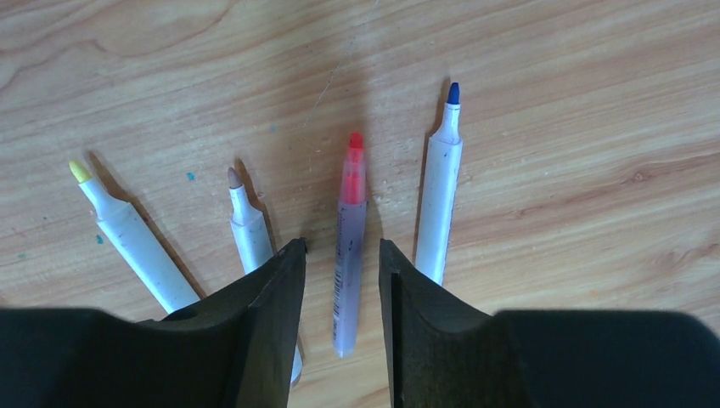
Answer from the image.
Q: If I'm looking through this camera, how far away is the spot at (x=644, y=103)?
A: 0.145 meters
Q: If I'm looking through this camera, how far away is the spot at (x=458, y=225)?
A: 0.159 meters
Q: If I'm looking through this camera, how far away is the spot at (x=249, y=137)?
A: 0.130 meters
Q: If I'm looking through this camera, how far away is the spot at (x=674, y=57)?
A: 0.138 meters
